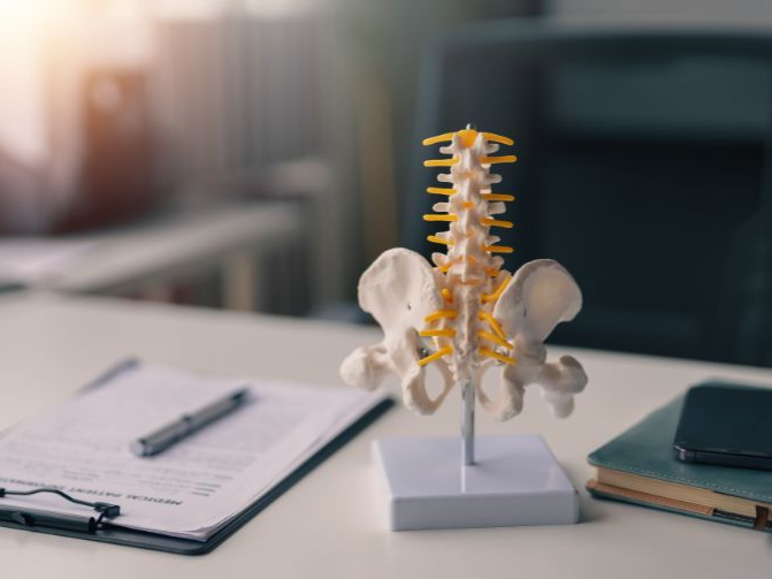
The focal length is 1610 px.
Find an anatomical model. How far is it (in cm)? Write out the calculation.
Location: (467, 302)
Edges: (458, 131), (472, 463)
Apparent span = sqrt((472 - 458)^2 + (463 - 131)^2) = 332 px
Real span: about 21.7 cm
Depth = focal length * real span / apparent span = 1610 * 21.7 / 332 = 105.2 cm
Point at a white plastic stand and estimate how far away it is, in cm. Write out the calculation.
Location: (474, 487)
Edges: (382, 478), (575, 492)
Apparent span = sqrt((575 - 382)^2 + (492 - 478)^2) = 194 px
Real span: about 12.8 cm
Depth = focal length * real span / apparent span = 1610 * 12.8 / 194 = 106.2 cm
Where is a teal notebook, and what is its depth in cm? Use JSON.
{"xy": [697, 484], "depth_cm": 104.6}
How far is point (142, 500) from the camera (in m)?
1.085
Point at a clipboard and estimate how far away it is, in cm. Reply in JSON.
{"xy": [138, 535], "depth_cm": 104.2}
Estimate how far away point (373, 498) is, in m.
1.103
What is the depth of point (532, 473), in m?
1.083
